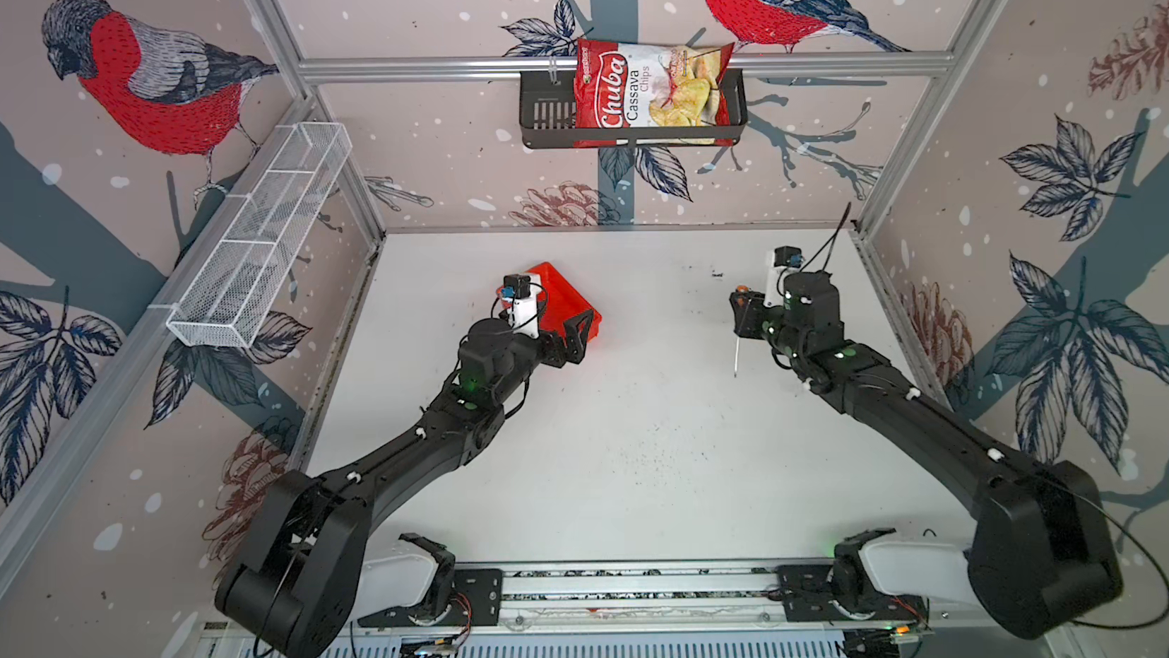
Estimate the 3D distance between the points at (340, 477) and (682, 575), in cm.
55.0
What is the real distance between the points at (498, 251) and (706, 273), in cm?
49.0
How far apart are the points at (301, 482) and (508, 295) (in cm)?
32.9
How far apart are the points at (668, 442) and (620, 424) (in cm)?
9.0
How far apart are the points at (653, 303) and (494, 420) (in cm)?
51.2
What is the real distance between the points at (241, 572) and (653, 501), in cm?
58.2
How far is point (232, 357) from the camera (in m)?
0.797
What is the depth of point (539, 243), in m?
1.266
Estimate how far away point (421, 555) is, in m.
0.629
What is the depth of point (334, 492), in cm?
45.3
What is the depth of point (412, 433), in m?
0.566
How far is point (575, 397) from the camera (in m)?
0.958
